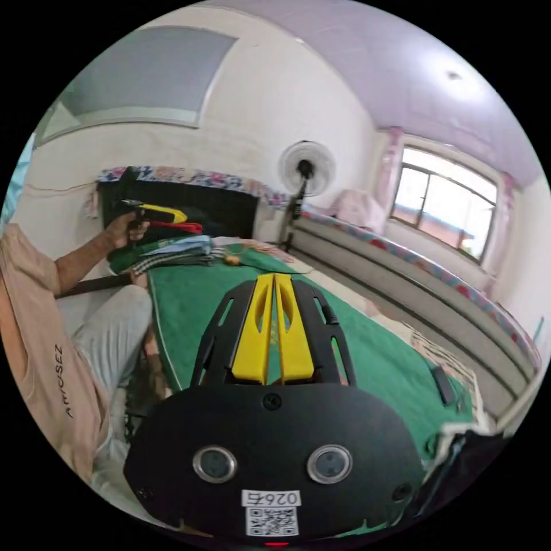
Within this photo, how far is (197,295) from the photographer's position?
2.020ft

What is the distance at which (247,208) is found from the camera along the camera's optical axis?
1.41 metres

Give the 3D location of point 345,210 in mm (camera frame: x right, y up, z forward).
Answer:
(1044, 1047, 2201)

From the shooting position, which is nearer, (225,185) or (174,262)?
(174,262)

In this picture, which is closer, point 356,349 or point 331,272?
point 356,349

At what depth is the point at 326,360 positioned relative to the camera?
0.06 m

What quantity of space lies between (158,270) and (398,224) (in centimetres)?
360.6

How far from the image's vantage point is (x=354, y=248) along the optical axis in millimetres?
1394

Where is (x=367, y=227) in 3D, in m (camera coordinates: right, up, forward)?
(1.343, 0.780, 2.092)

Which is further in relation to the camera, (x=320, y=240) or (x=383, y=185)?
(x=383, y=185)

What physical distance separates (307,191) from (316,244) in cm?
57.1

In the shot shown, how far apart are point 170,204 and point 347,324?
139.7 centimetres

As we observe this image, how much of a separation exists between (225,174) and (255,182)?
294mm

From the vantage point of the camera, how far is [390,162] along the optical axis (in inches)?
82.79

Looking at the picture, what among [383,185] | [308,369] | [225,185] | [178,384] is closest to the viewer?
[308,369]

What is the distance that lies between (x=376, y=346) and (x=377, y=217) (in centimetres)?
244.7

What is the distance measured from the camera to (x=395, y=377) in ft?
1.43

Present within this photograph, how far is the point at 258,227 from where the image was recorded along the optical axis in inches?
68.02

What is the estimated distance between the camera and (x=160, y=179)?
33.47 inches

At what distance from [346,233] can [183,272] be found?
1.37 m

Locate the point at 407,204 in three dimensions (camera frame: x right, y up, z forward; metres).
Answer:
(2.599, 1.500, 2.361)

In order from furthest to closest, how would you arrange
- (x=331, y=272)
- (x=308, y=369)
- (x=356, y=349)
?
(x=331, y=272) > (x=356, y=349) > (x=308, y=369)

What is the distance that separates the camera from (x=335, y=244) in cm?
152.2
